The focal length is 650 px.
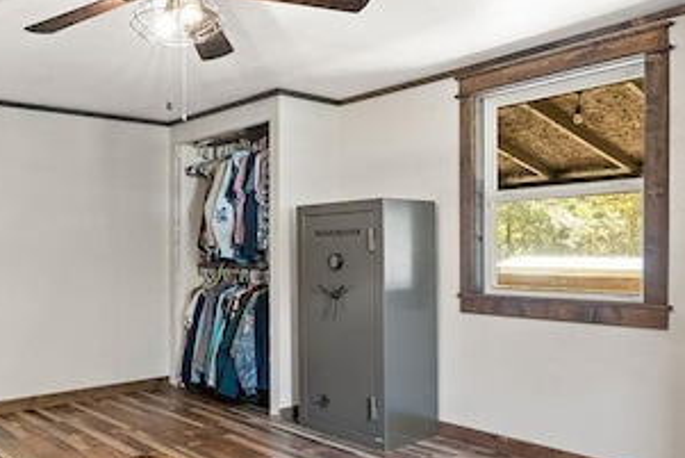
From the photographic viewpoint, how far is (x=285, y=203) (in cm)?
441

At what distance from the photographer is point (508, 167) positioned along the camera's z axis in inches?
159

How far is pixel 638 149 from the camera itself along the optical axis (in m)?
3.54

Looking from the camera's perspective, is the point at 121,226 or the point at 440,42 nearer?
the point at 440,42

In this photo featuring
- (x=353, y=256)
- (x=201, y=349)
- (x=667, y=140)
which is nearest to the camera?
(x=667, y=140)

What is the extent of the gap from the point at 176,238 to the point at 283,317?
4.58ft

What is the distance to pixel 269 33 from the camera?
10.5ft

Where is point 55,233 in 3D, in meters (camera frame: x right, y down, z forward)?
(-2.17, 0.04, 4.59)

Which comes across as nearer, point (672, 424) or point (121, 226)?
point (672, 424)

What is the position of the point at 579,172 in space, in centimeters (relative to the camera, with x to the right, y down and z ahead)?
(122, -31, 376)

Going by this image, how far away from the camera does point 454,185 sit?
4128 mm

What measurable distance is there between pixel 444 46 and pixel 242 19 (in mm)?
1177

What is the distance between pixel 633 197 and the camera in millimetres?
3542

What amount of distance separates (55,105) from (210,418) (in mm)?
2516

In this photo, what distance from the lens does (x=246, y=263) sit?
15.9 feet

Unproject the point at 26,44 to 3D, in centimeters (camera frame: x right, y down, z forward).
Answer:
(-163, -95, 309)

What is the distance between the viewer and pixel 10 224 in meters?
4.32

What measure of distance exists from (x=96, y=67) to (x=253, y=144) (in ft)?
4.90

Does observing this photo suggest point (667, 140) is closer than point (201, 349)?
Yes

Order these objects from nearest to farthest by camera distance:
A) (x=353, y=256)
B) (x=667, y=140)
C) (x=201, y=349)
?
1. (x=667, y=140)
2. (x=353, y=256)
3. (x=201, y=349)

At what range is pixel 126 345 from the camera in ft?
16.4

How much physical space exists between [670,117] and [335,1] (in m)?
2.01

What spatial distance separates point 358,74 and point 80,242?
2.45 meters
